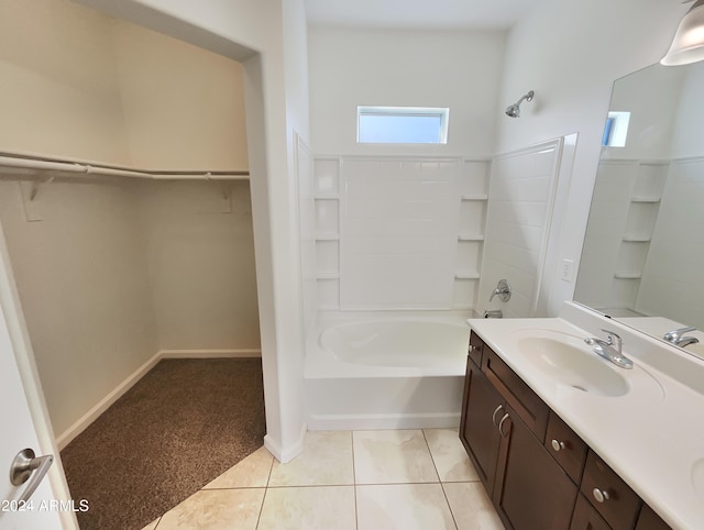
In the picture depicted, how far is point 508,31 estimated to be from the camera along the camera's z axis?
2248mm

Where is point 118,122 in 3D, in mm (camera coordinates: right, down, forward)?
(-1726, -1052, 2127)

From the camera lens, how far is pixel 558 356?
1.41 m

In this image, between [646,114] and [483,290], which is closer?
[646,114]

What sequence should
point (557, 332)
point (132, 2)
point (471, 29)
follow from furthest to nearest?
point (471, 29), point (557, 332), point (132, 2)

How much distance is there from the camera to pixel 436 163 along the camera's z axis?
2492 millimetres

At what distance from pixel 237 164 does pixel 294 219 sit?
3.54 ft

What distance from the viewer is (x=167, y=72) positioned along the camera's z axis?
7.04ft

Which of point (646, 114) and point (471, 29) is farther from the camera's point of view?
point (471, 29)

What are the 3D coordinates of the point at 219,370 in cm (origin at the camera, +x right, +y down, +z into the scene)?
(-116, 92, 253)

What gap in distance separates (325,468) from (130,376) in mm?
1758

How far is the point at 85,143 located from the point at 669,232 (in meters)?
3.19

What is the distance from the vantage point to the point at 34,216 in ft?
5.16

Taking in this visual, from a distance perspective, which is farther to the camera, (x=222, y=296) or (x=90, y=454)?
(x=222, y=296)

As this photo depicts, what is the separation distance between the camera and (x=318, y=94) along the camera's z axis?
234cm

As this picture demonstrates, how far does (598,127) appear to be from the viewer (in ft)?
4.81

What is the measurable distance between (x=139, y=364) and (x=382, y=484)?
2.15 m

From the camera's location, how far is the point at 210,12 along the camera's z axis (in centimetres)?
105

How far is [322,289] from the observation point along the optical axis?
2697 mm

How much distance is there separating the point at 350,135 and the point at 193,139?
124cm

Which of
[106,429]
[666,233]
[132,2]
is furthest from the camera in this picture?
[106,429]

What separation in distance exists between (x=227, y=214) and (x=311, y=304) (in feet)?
3.42

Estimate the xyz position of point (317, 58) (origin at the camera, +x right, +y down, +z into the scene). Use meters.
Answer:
(-0.27, -1.63, 2.28)
